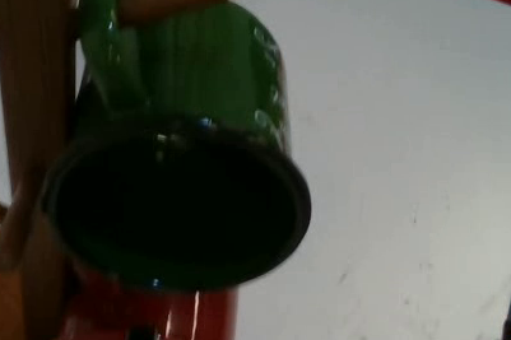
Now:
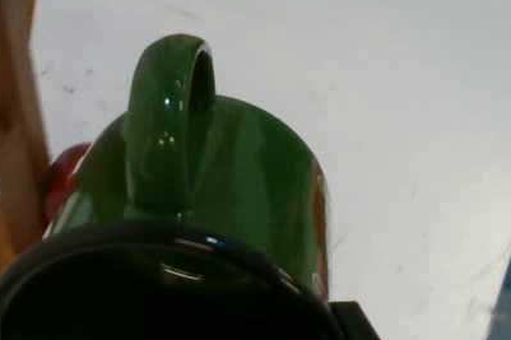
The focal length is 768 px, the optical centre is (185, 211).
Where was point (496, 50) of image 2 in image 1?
[485, 73]
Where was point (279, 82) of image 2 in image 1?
hidden
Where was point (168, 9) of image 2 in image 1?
hidden
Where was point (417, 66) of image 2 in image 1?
[409, 90]
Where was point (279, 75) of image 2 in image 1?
hidden
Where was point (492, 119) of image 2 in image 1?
[486, 144]
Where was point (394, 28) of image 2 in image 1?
[384, 50]
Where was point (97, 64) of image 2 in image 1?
hidden
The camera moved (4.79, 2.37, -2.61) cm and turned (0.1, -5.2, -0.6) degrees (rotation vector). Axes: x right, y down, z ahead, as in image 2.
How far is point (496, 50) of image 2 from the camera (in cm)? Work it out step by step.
Same point in image 1: (485, 73)
Lens distortion: small
Corrected for the turn = (485, 73) rotated by (-0.1, 5.2, 0.6) degrees = (570, 72)
Shift in x = 570 - 496 = 74 px
Pixels from centre = 570 - 185 = 385 px
Depth = (focal length × move right - pixels from centre × move ahead) / shift = (768 × 4.79 - 385 × (-2.61)) / 74 = (3678.72 - (-1004.85)) / 74 = 4683.57 / 74 = 63.3 cm
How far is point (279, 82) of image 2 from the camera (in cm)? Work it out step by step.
Same point in image 1: hidden, so can't triangulate
Depth ≈ 60.7 cm
